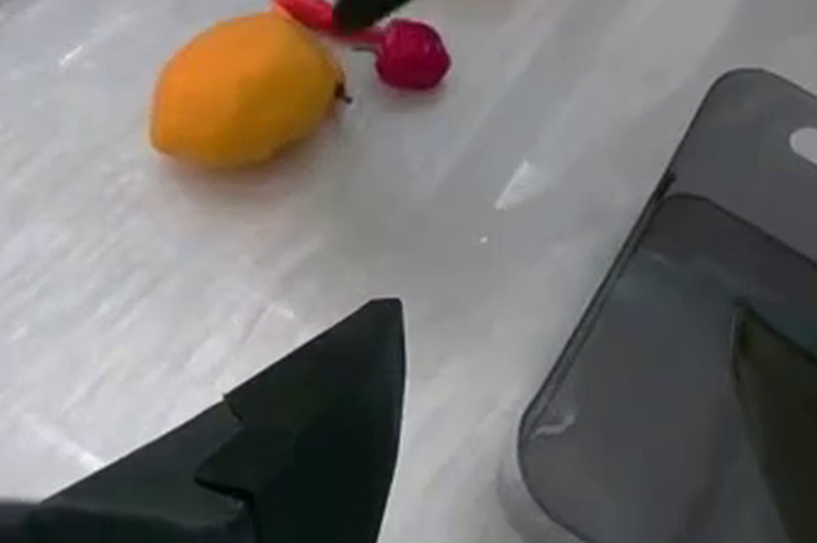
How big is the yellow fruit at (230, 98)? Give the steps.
True span ≈ 7.8 cm
Edge pixels: (154, 145), (320, 45)
Span in pixels = √((320 − 154)² + (145 − 45)²) = 194 px
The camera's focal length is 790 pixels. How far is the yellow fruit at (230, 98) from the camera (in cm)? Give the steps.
Depth = focal length × true span / span in pixels = 790 × 7.8 / 194 = 31.8 cm
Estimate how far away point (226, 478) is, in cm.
6.1
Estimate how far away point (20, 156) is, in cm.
33.0
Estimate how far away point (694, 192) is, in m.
0.37
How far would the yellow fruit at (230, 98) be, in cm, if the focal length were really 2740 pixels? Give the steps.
Depth = focal length × true span / span in pixels = 2740 × 7.8 / 194 = 110.2 cm
